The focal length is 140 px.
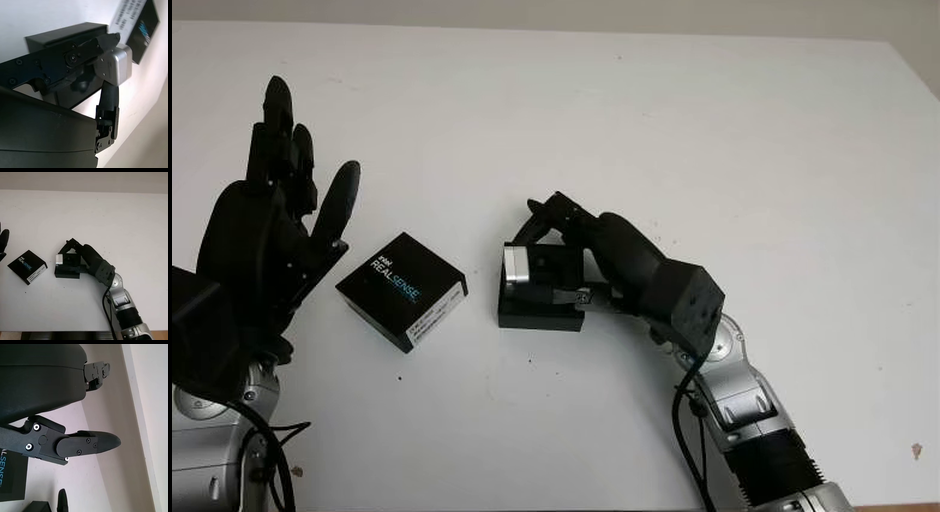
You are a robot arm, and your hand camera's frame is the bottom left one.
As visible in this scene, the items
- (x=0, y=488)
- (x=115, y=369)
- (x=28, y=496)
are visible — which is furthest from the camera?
(x=115, y=369)

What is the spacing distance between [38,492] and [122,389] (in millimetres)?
465

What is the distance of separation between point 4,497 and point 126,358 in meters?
0.55

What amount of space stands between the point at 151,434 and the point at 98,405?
9.67 inches

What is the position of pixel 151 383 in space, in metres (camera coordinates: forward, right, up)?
(0.517, 0.244, 0.163)

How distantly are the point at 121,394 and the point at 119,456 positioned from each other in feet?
0.92

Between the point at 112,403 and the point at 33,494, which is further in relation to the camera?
the point at 112,403

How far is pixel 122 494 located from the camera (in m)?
0.70

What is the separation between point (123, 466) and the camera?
0.66 m

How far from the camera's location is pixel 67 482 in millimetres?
352

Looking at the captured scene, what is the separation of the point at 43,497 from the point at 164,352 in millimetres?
564

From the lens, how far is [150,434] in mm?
576

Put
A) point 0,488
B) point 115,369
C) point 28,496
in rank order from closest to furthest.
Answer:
point 0,488, point 28,496, point 115,369

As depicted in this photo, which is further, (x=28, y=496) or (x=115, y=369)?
(x=115, y=369)

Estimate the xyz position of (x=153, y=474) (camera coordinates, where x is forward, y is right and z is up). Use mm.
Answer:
(624, 303, -203)

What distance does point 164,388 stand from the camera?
50.9cm

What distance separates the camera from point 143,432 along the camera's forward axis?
1.893ft

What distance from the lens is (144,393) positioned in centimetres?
53.5

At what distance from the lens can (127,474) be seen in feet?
2.18

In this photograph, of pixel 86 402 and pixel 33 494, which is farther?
pixel 86 402

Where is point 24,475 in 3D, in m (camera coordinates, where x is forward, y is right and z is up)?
(0.201, -0.090, -0.072)

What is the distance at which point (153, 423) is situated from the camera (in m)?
0.56

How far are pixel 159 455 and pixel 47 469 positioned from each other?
0.49 m
